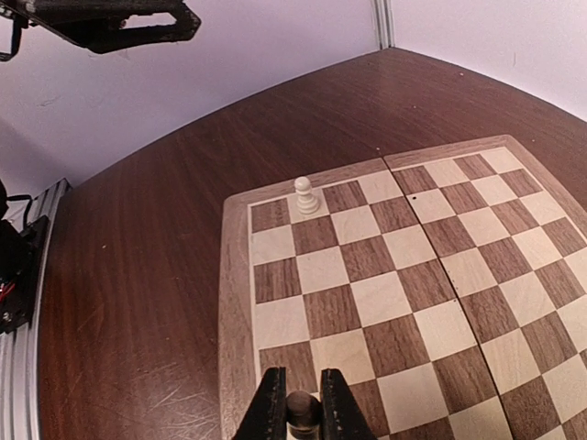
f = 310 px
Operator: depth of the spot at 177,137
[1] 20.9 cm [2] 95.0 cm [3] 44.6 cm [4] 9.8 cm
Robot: 3
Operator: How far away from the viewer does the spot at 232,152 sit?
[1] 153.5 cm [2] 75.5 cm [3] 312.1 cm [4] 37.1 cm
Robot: 4
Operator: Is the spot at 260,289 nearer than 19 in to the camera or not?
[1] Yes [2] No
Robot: 1
